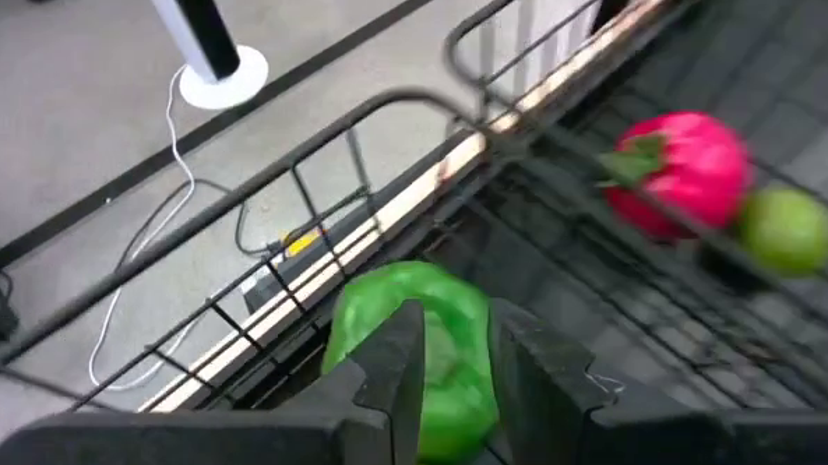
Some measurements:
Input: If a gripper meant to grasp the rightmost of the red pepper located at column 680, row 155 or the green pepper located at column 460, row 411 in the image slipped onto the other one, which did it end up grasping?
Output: the green pepper
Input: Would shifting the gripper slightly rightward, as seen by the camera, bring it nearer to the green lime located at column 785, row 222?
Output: yes
